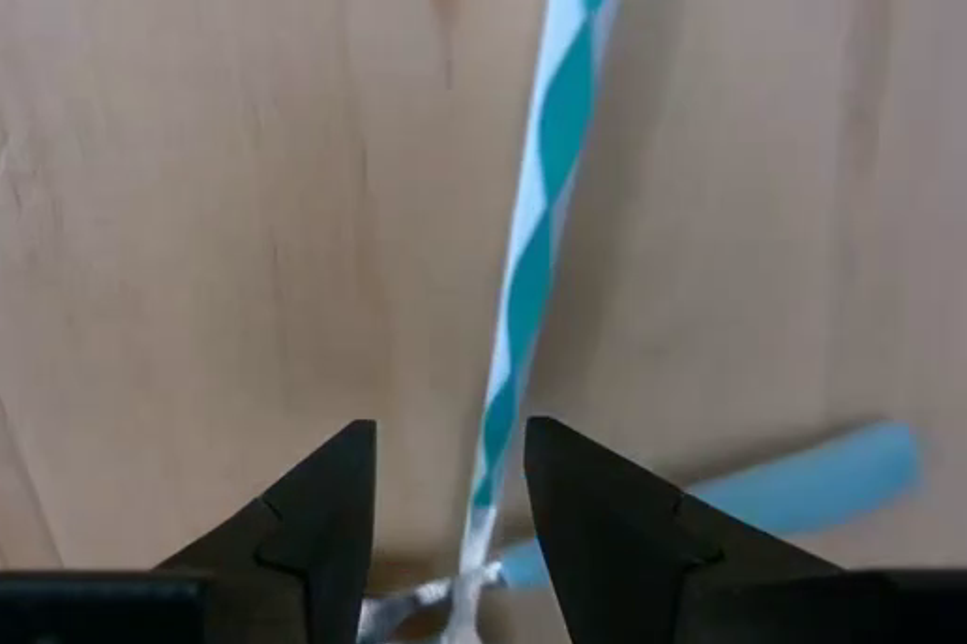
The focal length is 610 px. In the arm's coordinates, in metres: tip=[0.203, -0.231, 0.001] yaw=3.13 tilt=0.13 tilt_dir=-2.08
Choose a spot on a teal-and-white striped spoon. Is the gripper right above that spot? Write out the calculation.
Teal-and-white striped spoon: pixel (521, 321)
Where the gripper would land: (451, 427)
Error right in the image ~ 0.012 m
Error up in the image ~ 0.021 m
Image right, in the arm's axes = (cos(yaw), sin(yaw)) = (cos(3.13), sin(3.13)) = (-1.000, 0.012)
Image up, in the arm's axes = (-sin(yaw), cos(yaw)) = (-0.012, -1.000)
Move = error right * image right + error up * image up = 0.012 * (-1.000, 0.012) + 0.021 * (-0.012, -1.000) = (-0.012, -0.021) m
Target = tip + move = (0.203, -0.231) + (-0.012, -0.021) = (0.191, -0.252) m
Distance to move = sqrt((-0.012)**2 + (-0.021)**2) = 0.024 m
Lined up (within 0.02 m)? 0.024 >= 0.02, so no
